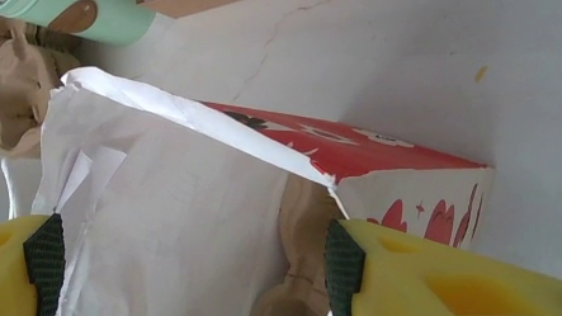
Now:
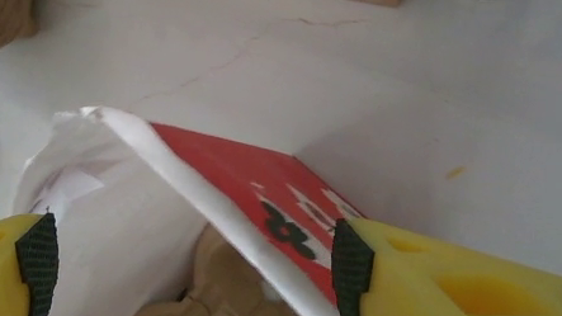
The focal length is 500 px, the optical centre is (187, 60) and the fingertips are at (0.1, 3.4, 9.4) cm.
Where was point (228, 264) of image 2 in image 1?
[312, 232]
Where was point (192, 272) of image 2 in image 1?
[283, 250]
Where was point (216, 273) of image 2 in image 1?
[304, 243]
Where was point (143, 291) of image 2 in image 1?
[249, 282]
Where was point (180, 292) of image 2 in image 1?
[283, 275]
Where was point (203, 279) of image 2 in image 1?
[295, 254]
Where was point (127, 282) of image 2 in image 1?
[223, 273]
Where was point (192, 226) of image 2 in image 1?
[266, 207]
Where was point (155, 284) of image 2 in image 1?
[258, 274]
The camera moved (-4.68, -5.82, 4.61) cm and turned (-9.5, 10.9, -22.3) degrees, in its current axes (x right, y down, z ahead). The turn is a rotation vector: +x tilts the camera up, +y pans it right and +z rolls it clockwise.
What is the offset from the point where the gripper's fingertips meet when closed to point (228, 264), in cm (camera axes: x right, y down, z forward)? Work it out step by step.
Same point in image 1: (312, 232)
Lens distortion: small
Without the rotation = (312, 232) rotated by (9.5, -10.9, 22.3) degrees = (159, 157)
Parallax in y = 157 − 264 = -107 px
Pixels from centre = 157 − 60 = 97 px
Depth = (focal length × move down − pixels from centre × move ahead) / parallax = (500 × (-5.82) − 97 × 4.61) / (-107) = (-2910 − 447.17) / (-107) = -3357.17 / (-107) = 31.4 cm
Right of the camera = (x − centre x) × depth / focal length = (228 − 187) × 31.4 / 500 = 2.6 cm
Down from the camera = (y − centre y) × depth / focal length = (264 − 60) × 31.4 / 500 = 12.8 cm
Offset = (right, down, depth) − fingertips = (2.6, 12.8, 31.4) − (0.1, 3.4, 9.4) = (2.5, 9.4, 22.0) cm
Between the fingers? no
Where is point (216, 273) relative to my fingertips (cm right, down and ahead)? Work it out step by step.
Same point in image 1: (304, 243)
Lens distortion: small
Without the rotation = (304, 243) rotated by (9.5, -10.9, 22.3) degrees = (148, 164)
Parallax in y = 164 − 273 = -109 px
Pixels from centre = 164 − 60 = 104 px
Depth = (focal length × move down − pixels from centre × move ahead) / parallax = (500 × (-5.82) − 104 × 4.61) / (-109) = (-2910 − 479.44) / (-109) = -3389.44 / (-109) = 31.1 cm
Right of the camera = (x − centre x) × depth / focal length = (216 − 187) × 31.1 / 500 = 1.8 cm
Down from the camera = (y − centre y) × depth / focal length = (273 − 60) × 31.1 / 500 = 13.2 cm
Offset = (right, down, depth) − fingertips = (1.8, 13.2, 31.1) − (0.1, 3.4, 9.4) = (1.7, 9.8, 21.7) cm
Between the fingers? no
